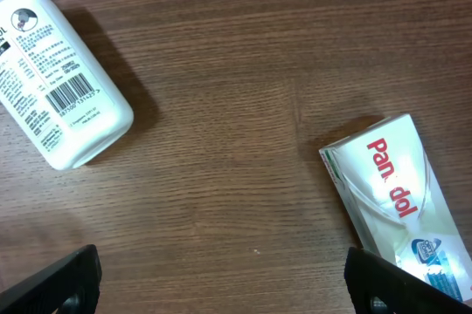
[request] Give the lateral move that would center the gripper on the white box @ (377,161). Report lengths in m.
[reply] 0.085 metres right, roughly.
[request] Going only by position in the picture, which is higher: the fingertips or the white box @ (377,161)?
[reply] The white box @ (377,161) is higher in the picture.
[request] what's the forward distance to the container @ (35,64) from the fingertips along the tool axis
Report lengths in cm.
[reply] The container @ (35,64) is 8.9 centimetres ahead.
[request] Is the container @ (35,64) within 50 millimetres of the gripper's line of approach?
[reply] No.
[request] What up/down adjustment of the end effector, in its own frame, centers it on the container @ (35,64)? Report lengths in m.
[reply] The gripper should go 0.053 metres up.
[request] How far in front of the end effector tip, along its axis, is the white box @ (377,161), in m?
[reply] About 0.077 metres, forward only.
